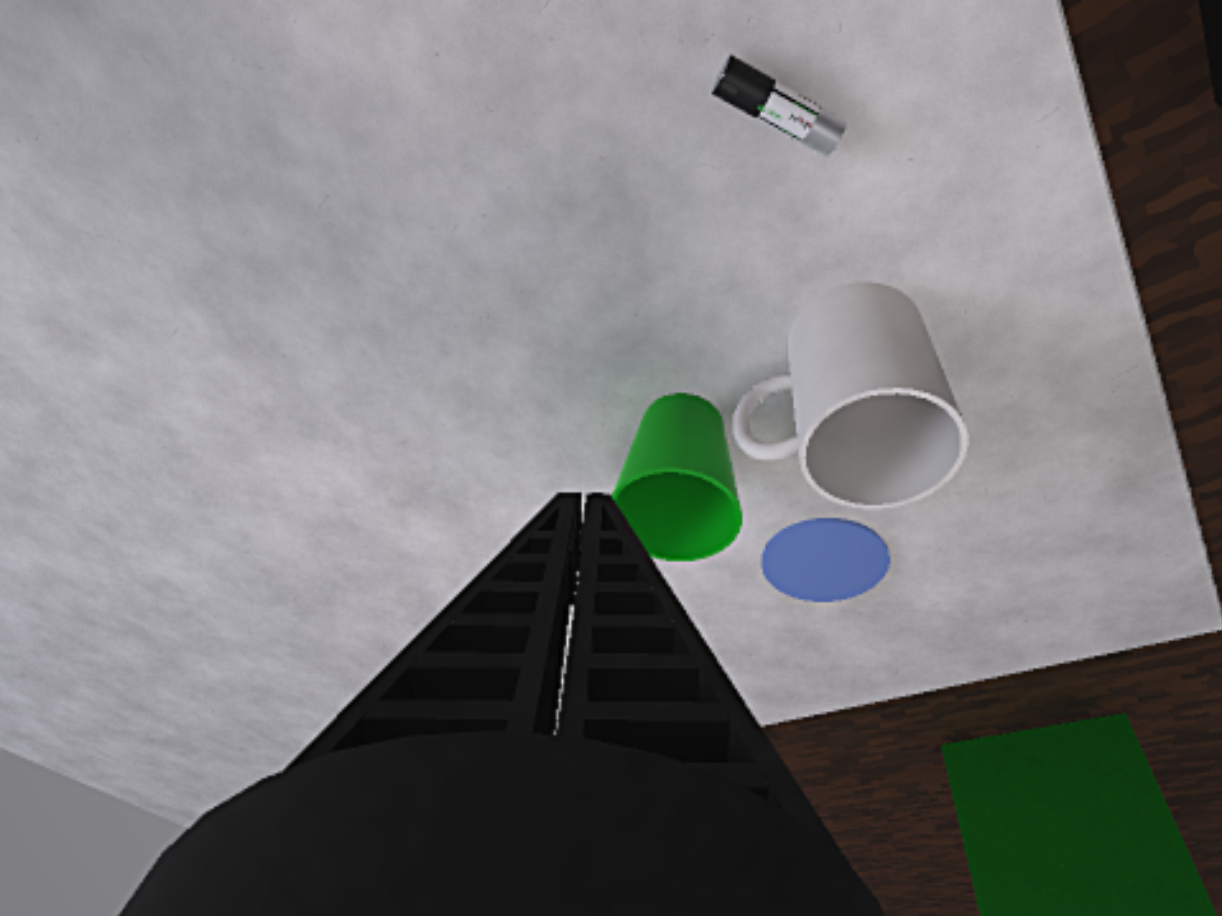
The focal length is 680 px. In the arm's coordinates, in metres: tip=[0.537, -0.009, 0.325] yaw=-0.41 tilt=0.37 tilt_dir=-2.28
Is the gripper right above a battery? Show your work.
Battery: at (779, 105)
Where the gripper would land: (663, 167)
Offset right in the image ~ 0.055 m
Offset up in the image ~ 0.037 m
Image right, in the arm's axes = (cos(yaw), sin(yaw)) = (cos(-0.41), sin(-0.41)) = (0.917, -0.399)
Image up, in the arm's axes = (-sin(yaw), cos(yaw)) = (0.399, 0.917)
Move = offset right * image right + offset up * image up = 0.055 * (0.917, -0.399) + 0.037 * (0.399, 0.917) = (0.065, 0.012) m
New position = tip + move = (0.537, -0.009) + (0.065, 0.012) = (0.602, 0.003) m
Distance to move = sqrt(0.065**2 + 0.012**2) = 0.066 m
Lined up (within 0.02 m)? 0.066 >= 0.02, so no
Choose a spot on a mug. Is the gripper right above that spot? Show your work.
Mug: at (873, 432)
Where the gripper would land: (663, 167)
Offset right in the image ~ 0.136 m
Offset up in the image ~ -0.133 m
Image right, in the arm's axes = (cos(yaw), sin(yaw)) = (cos(-0.41), sin(-0.41)) = (0.917, -0.399)
Image up, in the arm's axes = (-sin(yaw), cos(yaw)) = (0.399, 0.917)
Move = offset right * image right + offset up * image up = 0.136 * (0.917, -0.399) + (-0.133) * (0.399, 0.917) = (0.072, -0.176) m
New position = tip + move = (0.537, -0.009) + (0.072, -0.176) = (0.609, -0.185) m
Distance to move = sqrt(0.072**2 + (-0.176)**2) = 0.190 m
Lined up (within 0.02 m)? 0.190 >= 0.02, so no
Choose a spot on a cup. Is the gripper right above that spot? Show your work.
Cup: at (679, 501)
Where the gripper would land: (663, 167)
Offset right in the image ~ 0.025 m
Offset up in the image ~ -0.207 m
Image right, in the arm's axes = (cos(yaw), sin(yaw)) = (cos(-0.41), sin(-0.41)) = (0.917, -0.399)
Image up, in the arm's axes = (-sin(yaw), cos(yaw)) = (0.399, 0.917)
Move = offset right * image right + offset up * image up = 0.025 * (0.917, -0.399) + (-0.207) * (0.399, 0.917) = (-0.060, -0.200) m
New position = tip + move = (0.537, -0.009) + (-0.060, -0.200) = (0.477, -0.209) m
Distance to move = sqrt((-0.060)**2 + (-0.200)**2) = 0.209 m
Lined up (within 0.02 m)? 0.209 >= 0.02, so no
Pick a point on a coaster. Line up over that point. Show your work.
Coaster: at (825, 560)
Where the gripper would land: (663, 167)
Offset right in the image ~ 0.145 m
Offset up in the image ~ -0.299 m
Image right, in the arm's axes = (cos(yaw), sin(yaw)) = (cos(-0.41), sin(-0.41)) = (0.917, -0.399)
Image up, in the arm's axes = (-sin(yaw), cos(yaw)) = (0.399, 0.917)
Move = offset right * image right + offset up * image up = 0.145 * (0.917, -0.399) + (-0.299) * (0.399, 0.917) = (0.014, -0.332) m
New position = tip + move = (0.537, -0.009) + (0.014, -0.332) = (0.551, -0.341) m
Distance to move = sqrt(0.014**2 + (-0.332)**2) = 0.332 m
Lined up already (within 0.02 m)? 0.332 >= 0.02, so no
